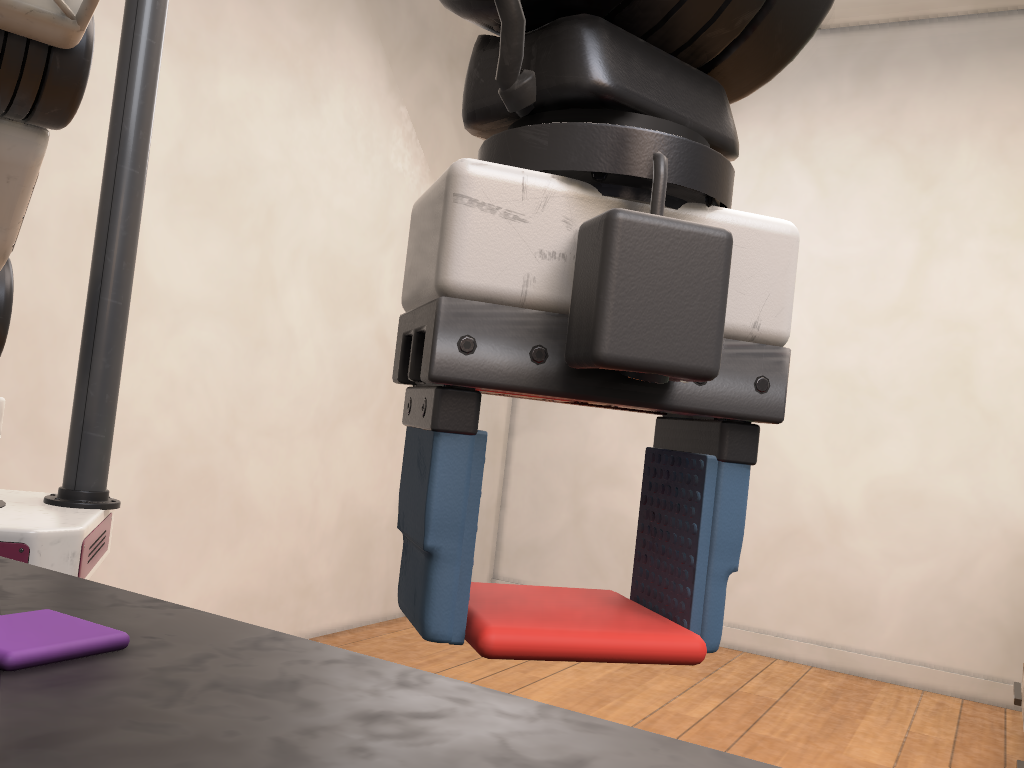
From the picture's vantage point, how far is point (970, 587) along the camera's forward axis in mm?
3561

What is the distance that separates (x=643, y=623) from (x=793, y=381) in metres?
3.88

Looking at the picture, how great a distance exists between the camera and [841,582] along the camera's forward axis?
3781 millimetres

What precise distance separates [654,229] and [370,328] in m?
3.38

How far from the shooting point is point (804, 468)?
388.9 centimetres

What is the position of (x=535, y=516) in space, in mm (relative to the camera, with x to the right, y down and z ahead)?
(113, 638, 4456)

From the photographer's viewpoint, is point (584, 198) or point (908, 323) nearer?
point (584, 198)

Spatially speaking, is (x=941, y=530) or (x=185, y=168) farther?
(x=941, y=530)

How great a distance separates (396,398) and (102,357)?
8.361ft

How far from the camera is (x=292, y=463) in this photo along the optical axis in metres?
3.20

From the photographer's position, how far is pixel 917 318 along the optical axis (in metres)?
3.73

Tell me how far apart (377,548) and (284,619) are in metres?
0.55

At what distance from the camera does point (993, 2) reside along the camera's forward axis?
362.8 cm

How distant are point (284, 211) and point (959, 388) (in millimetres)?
2644

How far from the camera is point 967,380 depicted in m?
3.63

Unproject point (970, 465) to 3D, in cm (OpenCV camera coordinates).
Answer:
(178.2, 31.7, 359.8)

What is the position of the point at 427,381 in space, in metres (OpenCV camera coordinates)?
(-0.020, -0.001, 0.218)

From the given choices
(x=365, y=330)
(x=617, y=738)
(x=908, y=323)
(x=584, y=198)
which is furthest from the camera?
(x=908, y=323)

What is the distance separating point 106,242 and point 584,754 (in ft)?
3.40

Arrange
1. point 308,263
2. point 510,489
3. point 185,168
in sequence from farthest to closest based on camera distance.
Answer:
point 510,489
point 308,263
point 185,168

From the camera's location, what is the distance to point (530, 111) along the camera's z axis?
23.3cm

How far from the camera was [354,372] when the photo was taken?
11.366ft
